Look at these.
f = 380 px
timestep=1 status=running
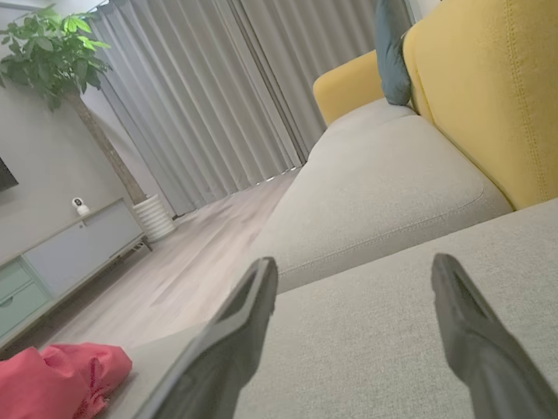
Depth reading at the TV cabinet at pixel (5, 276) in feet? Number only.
7.7
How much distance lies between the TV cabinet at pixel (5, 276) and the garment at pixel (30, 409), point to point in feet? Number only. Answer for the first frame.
7.6
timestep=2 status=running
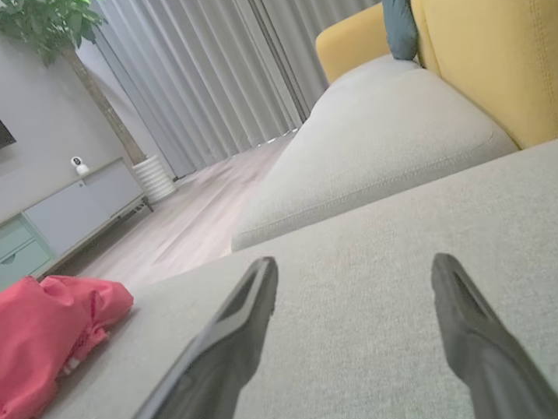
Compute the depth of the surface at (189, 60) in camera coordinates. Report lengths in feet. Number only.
13.0
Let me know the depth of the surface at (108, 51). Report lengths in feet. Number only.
13.6
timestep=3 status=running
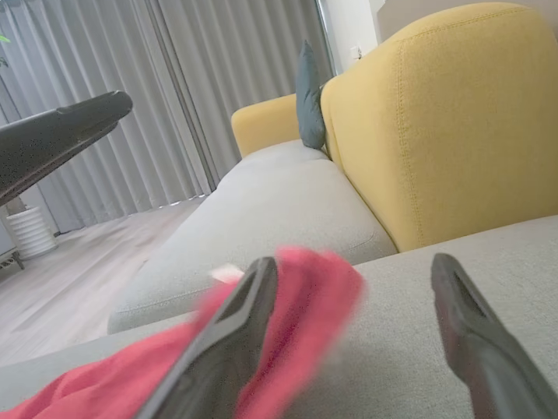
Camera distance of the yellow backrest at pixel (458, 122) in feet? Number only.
1.8
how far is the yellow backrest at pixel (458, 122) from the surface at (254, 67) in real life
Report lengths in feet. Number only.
11.1
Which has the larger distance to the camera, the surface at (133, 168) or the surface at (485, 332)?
surface at (133, 168)
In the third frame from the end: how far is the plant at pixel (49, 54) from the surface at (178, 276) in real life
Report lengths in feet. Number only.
7.1
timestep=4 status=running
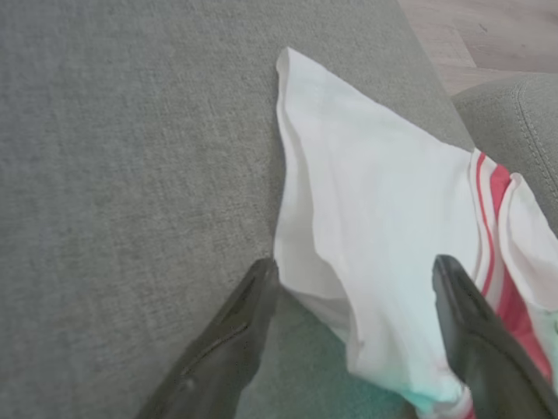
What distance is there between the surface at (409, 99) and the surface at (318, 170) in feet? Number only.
0.3
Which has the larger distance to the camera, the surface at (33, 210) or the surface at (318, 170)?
surface at (318, 170)
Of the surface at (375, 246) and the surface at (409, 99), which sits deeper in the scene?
surface at (409, 99)
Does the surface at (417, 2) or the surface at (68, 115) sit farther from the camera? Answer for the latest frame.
surface at (417, 2)
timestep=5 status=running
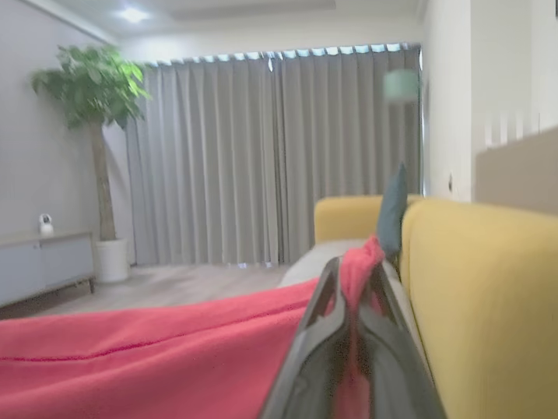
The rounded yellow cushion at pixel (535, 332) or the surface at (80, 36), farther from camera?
surface at (80, 36)
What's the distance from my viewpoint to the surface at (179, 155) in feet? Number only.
13.9
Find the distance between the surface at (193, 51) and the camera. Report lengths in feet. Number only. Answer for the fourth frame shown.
0.5
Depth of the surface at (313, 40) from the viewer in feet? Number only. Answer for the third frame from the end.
11.8
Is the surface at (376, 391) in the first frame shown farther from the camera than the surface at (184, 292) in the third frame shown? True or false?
false
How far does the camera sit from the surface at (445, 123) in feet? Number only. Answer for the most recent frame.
7.7
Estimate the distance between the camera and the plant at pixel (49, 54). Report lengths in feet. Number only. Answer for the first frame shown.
10.8
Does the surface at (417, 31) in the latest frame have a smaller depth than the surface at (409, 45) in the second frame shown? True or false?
false
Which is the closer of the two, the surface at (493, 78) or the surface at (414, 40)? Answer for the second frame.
surface at (493, 78)
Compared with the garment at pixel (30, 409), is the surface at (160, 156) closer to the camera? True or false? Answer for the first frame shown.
false
